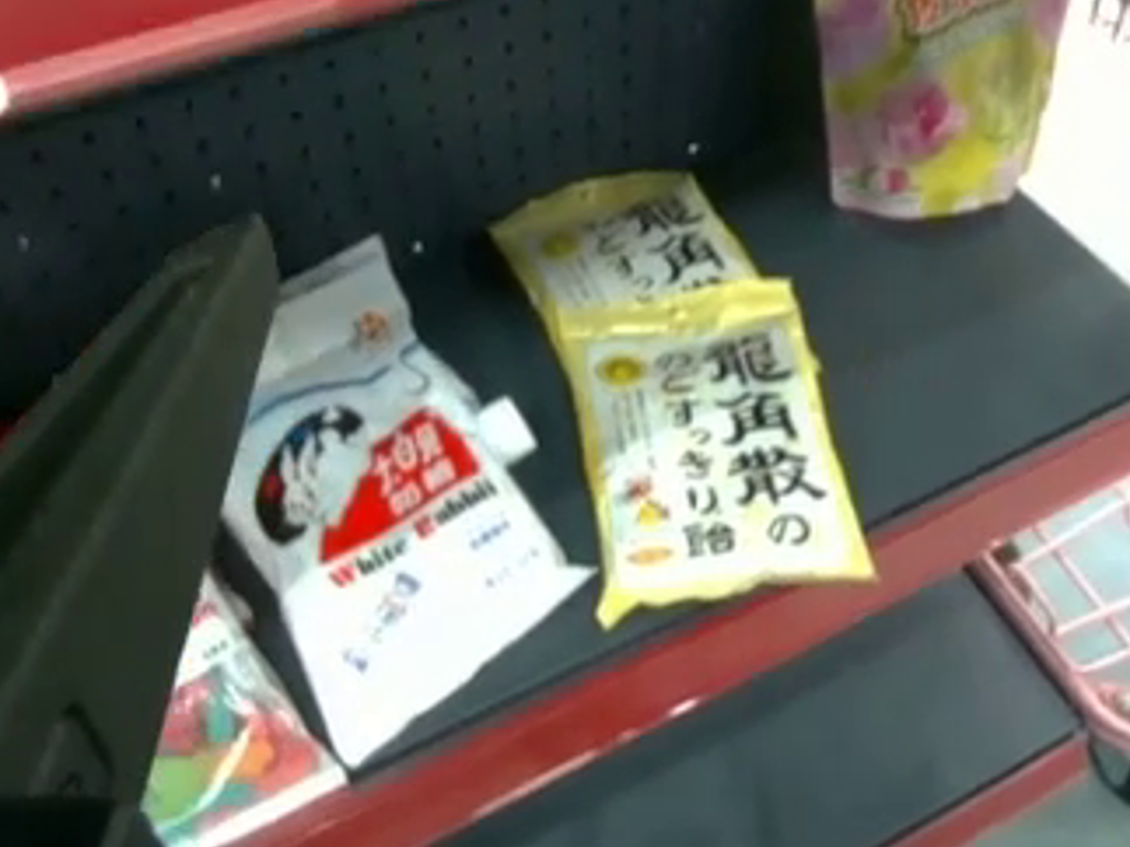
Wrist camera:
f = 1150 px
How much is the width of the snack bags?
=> It measures about 12.3 cm.
